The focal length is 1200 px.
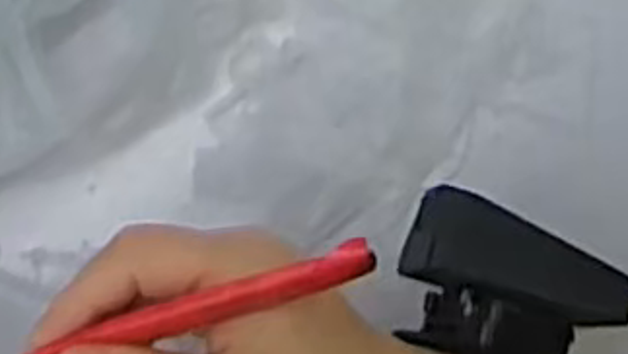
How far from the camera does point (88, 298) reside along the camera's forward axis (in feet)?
1.110

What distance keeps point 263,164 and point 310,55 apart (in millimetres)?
45

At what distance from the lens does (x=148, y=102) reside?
473 mm

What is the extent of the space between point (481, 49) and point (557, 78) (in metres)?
0.032

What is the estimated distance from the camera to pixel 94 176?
0.471 meters

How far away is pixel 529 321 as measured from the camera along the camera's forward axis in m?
0.371

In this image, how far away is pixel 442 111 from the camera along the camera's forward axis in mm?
460

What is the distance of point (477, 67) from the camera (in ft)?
1.511

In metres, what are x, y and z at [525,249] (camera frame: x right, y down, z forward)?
(0.067, 0.023, 0.383)

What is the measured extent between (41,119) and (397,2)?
139mm

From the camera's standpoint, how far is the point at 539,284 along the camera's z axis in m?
0.379

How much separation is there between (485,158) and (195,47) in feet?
0.396

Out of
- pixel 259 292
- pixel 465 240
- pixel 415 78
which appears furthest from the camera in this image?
pixel 415 78

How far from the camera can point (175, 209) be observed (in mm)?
471

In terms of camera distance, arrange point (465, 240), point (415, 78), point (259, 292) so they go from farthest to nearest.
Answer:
point (415, 78) → point (465, 240) → point (259, 292)

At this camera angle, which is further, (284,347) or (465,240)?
(465,240)

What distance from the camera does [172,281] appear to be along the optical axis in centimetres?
34.1

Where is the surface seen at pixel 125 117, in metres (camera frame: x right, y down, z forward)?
(-0.075, -0.024, 0.473)

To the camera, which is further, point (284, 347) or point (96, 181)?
point (96, 181)

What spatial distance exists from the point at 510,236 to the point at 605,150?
0.323ft

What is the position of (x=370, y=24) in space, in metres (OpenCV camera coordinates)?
(0.021, -0.058, 0.454)

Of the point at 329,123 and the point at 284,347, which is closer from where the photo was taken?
the point at 284,347

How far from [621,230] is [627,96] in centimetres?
5.2
